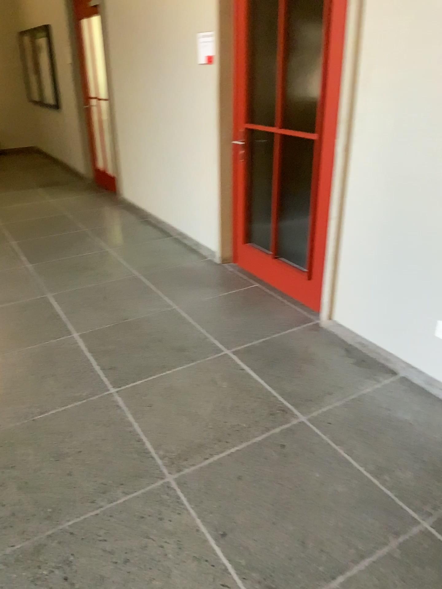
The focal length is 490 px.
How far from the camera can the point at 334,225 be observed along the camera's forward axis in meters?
2.80

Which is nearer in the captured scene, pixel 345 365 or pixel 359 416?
pixel 359 416

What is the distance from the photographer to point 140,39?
4402 mm

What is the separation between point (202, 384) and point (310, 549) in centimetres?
104

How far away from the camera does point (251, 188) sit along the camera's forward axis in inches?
140

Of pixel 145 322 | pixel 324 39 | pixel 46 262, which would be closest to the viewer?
pixel 324 39

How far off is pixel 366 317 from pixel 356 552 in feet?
4.50

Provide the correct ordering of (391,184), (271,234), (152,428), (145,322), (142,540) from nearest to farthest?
1. (142,540)
2. (152,428)
3. (391,184)
4. (145,322)
5. (271,234)

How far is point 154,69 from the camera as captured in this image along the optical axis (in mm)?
4312

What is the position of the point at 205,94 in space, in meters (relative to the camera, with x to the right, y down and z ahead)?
(-0.11, -1.46, 3.68)

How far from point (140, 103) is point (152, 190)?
2.74 feet

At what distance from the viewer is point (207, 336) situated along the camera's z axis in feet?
9.79

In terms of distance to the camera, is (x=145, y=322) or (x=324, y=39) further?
(x=145, y=322)

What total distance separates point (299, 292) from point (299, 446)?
137 cm

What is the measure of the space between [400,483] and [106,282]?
253 centimetres

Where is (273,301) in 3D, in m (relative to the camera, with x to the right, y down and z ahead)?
(0.37, 0.09, 3.41)

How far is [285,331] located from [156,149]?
2.48 metres

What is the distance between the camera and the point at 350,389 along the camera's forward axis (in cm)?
249

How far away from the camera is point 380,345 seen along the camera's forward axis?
8.85ft

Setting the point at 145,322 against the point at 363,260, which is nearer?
the point at 363,260

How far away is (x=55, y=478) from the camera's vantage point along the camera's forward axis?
1971 millimetres

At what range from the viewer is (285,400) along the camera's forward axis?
7.91ft

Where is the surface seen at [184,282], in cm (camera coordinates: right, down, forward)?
(-27, -4, 371)
